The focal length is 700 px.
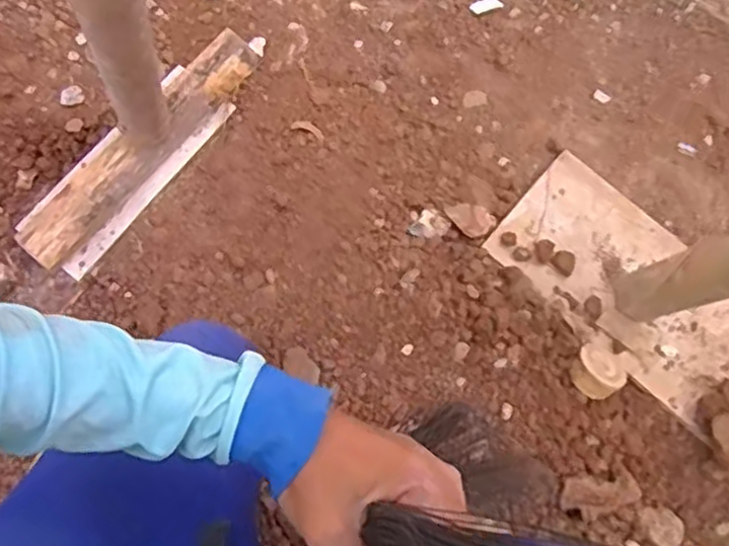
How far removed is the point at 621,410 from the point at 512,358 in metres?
0.140

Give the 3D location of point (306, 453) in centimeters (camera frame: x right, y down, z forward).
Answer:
(-3.2, 9.4, 38.0)

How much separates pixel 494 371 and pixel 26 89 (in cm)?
66.0

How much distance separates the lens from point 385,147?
0.886 meters

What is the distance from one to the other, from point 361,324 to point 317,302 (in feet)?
0.184

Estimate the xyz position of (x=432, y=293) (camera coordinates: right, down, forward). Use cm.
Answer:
(7.5, 2.1, 84.7)

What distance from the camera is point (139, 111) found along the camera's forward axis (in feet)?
2.299

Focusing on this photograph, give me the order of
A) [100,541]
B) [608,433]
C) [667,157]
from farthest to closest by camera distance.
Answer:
1. [667,157]
2. [608,433]
3. [100,541]

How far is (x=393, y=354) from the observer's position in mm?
825

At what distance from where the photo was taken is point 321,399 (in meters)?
0.407

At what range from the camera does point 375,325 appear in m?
0.831

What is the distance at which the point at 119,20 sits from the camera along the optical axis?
0.545 meters

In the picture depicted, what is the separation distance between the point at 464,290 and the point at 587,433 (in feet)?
0.666

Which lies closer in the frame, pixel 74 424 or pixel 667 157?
pixel 74 424

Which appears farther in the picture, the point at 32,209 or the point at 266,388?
the point at 32,209

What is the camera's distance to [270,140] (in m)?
0.868

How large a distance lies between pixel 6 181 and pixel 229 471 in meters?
0.497

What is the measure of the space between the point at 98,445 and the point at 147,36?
1.253 feet

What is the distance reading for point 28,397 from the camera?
0.351 meters

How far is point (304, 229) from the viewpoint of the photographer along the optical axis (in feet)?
2.817

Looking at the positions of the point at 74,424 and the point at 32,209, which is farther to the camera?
the point at 32,209

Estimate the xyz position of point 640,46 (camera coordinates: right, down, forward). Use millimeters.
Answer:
(364, -309, 990)

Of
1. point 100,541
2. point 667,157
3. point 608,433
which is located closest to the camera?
point 100,541
